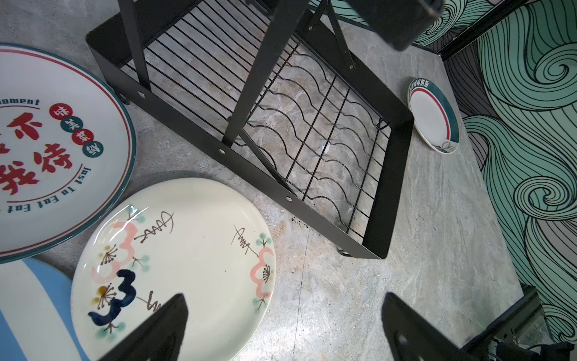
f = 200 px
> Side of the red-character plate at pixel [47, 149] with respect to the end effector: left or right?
left
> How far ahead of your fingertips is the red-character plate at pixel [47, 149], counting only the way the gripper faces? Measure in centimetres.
14.4
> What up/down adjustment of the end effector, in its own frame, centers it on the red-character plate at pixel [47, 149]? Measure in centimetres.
up by 2.5
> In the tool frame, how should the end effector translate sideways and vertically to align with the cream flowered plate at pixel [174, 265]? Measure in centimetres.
left by 12.5, then down by 9.4
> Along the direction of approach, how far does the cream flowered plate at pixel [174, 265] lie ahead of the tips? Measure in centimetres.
11.0
